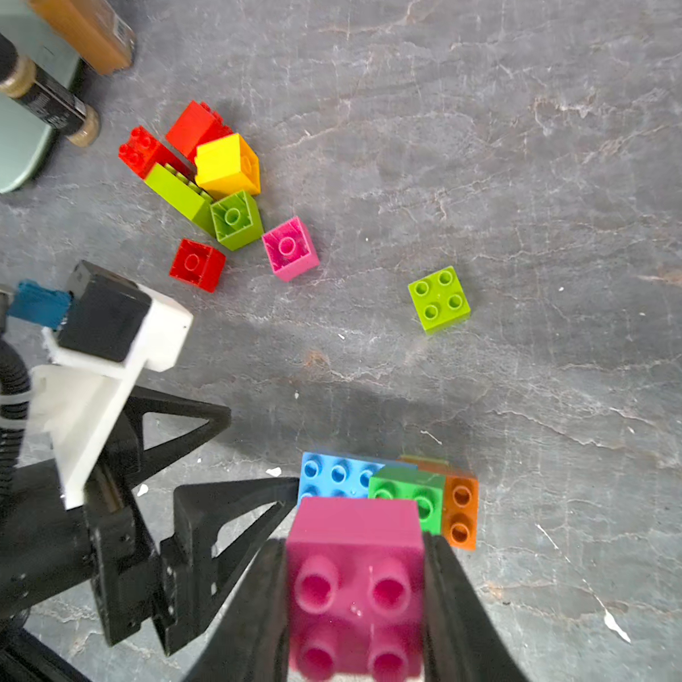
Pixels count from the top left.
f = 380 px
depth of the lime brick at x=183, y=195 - 0.305 m
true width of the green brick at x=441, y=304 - 0.032 m
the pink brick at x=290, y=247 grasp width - 0.035 m
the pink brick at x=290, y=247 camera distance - 0.291 m
